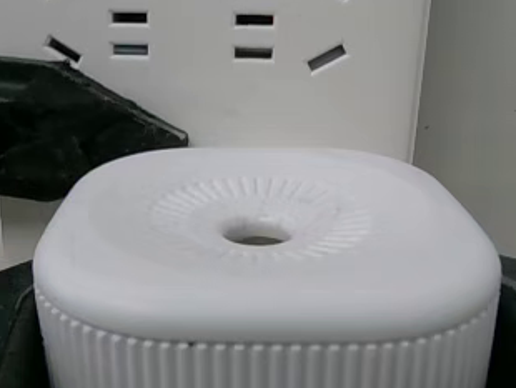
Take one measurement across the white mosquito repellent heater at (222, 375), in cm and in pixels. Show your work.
Physical size ~ 4.9 cm
Edges: (49, 375), (486, 375)
Size in the image = 486 - 49 = 437 px
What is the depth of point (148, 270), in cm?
6.8
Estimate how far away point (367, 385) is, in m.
0.064
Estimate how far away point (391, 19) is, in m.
0.110
